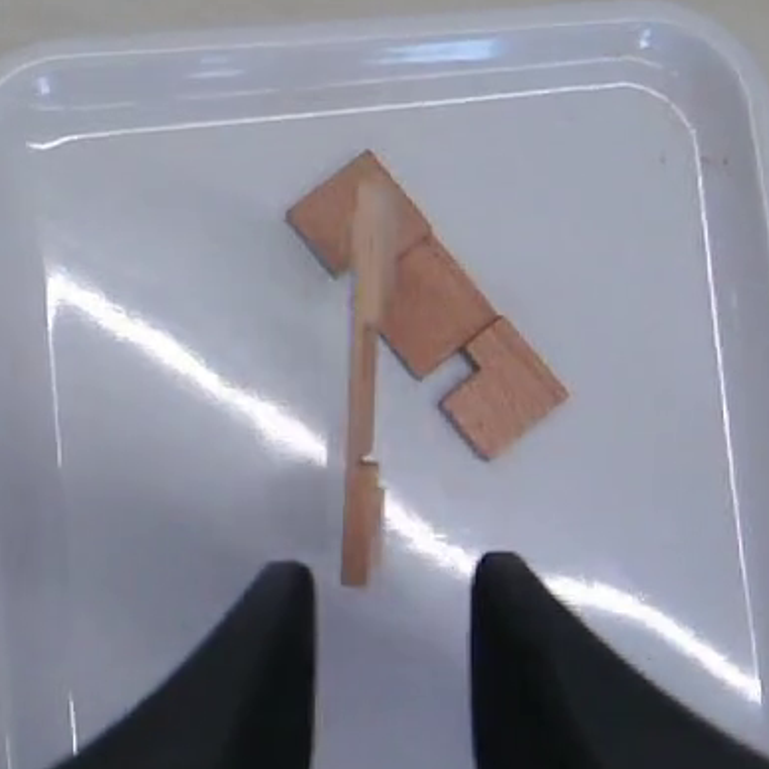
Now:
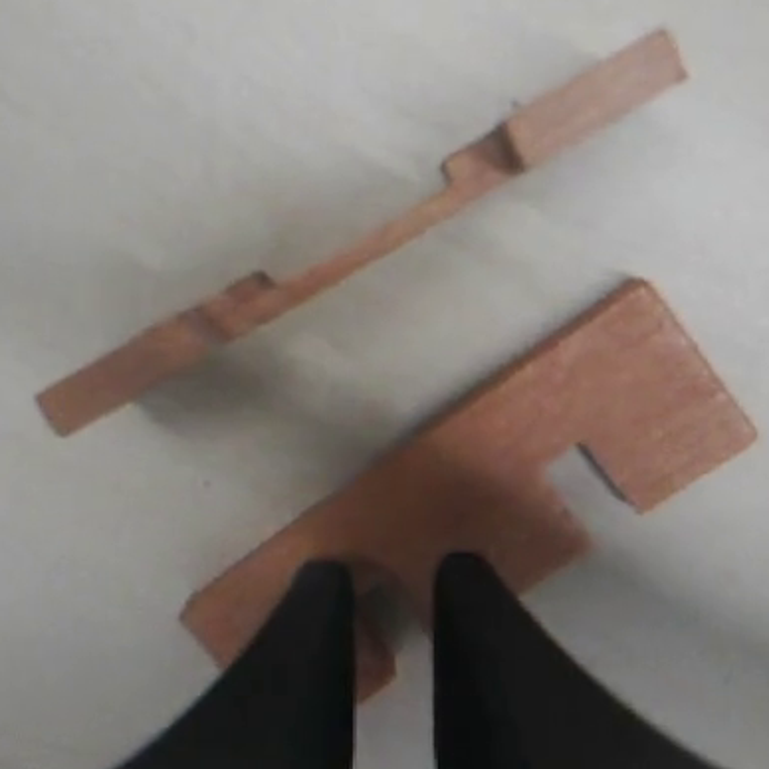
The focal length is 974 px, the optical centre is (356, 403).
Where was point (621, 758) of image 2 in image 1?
on the gripper
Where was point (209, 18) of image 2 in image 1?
out of view
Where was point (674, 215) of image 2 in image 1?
out of view
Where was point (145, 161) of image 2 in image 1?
out of view
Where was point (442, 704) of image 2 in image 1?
on the gripper
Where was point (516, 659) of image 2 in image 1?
on the gripper
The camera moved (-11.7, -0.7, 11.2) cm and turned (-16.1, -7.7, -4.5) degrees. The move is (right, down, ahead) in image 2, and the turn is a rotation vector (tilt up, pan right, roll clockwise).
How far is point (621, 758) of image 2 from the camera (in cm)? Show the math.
In image 1: it moves with the camera, so can't triangulate
Depth: about 7.2 cm
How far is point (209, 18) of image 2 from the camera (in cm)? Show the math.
In image 1: out of view, so can't triangulate
Depth: about 11.9 cm
